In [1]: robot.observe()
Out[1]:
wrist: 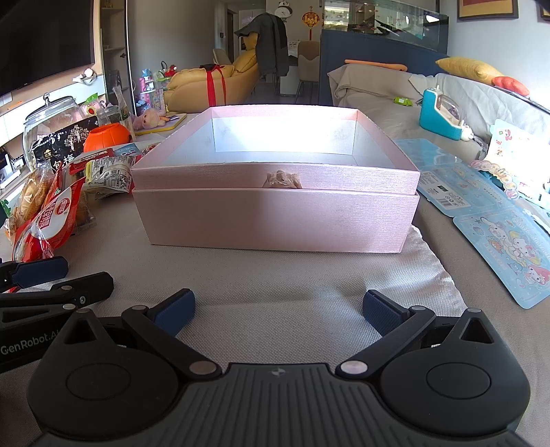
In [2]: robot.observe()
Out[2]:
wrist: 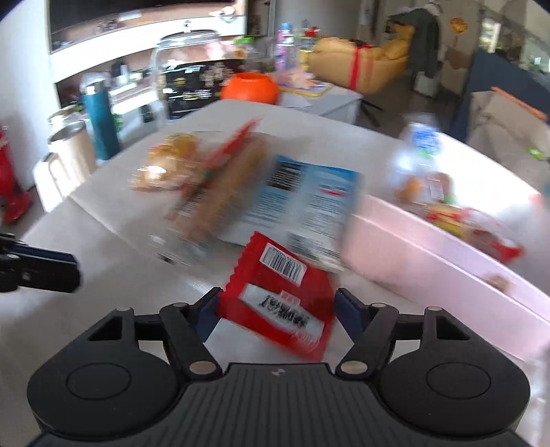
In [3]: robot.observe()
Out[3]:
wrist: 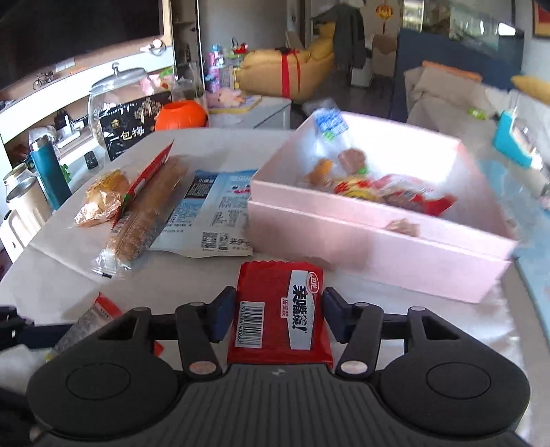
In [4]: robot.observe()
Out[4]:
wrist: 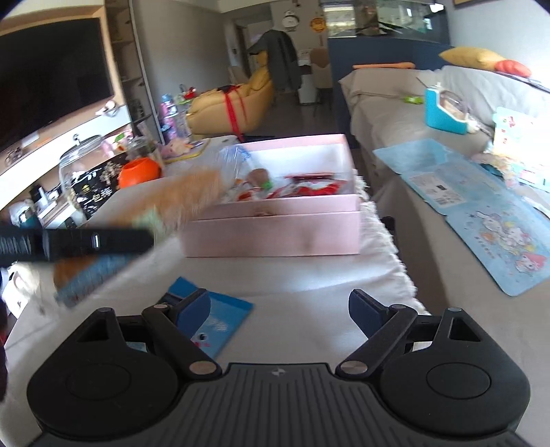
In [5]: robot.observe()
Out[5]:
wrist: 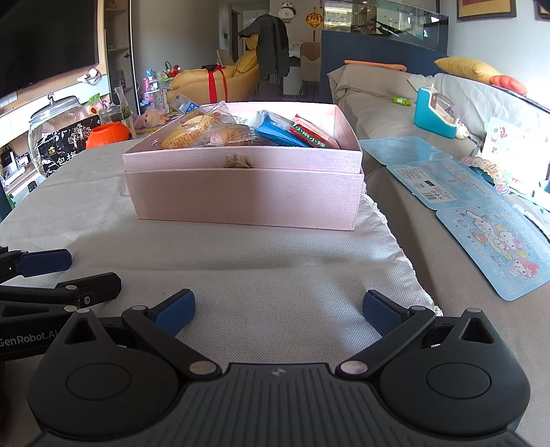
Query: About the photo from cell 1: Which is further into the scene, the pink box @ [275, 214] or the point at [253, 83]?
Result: The point at [253, 83]
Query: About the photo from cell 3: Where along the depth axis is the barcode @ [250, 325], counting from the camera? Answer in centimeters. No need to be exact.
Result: ~11 centimeters
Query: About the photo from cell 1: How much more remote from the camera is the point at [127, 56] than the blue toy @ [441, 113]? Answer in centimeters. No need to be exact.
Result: ~118 centimeters
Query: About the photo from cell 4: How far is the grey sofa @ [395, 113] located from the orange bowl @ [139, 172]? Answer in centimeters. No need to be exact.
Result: ~108 centimeters
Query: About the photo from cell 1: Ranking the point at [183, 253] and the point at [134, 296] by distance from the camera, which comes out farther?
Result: The point at [183, 253]
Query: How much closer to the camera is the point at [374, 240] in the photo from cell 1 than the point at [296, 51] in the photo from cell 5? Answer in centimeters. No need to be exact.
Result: 252 centimeters
